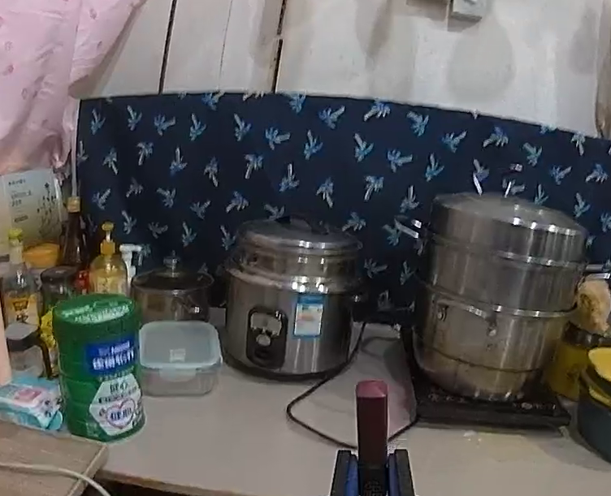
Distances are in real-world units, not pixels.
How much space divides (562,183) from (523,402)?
54.5cm

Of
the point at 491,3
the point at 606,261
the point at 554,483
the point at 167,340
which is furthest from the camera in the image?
the point at 491,3

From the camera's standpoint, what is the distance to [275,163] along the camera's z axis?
1096 millimetres

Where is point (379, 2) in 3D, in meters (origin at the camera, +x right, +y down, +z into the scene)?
(0.159, -0.609, 1.112)

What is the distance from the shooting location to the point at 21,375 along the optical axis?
2.367ft

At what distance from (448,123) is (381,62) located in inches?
9.50

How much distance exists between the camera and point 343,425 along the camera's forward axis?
2.472 ft

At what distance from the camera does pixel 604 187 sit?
3.314 ft

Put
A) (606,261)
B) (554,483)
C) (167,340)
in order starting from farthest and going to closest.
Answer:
(606,261) > (167,340) > (554,483)

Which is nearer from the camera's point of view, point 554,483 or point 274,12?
point 554,483

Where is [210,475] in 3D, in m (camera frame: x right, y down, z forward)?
(-0.133, 0.293, 0.603)

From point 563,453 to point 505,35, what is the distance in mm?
971

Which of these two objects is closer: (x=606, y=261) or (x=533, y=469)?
(x=533, y=469)

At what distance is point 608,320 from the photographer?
0.919 m

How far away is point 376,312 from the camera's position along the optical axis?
1.180 metres

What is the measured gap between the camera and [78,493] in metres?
0.506

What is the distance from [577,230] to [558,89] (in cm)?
58.3

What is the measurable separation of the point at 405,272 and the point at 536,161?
40.0 centimetres

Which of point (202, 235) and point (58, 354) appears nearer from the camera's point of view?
point (58, 354)

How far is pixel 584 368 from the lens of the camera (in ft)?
2.509

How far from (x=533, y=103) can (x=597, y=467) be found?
2.858 feet

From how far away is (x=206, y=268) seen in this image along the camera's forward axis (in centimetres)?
117.8

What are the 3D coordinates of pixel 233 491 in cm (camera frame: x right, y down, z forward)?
(-9.9, 30.4, 57.8)
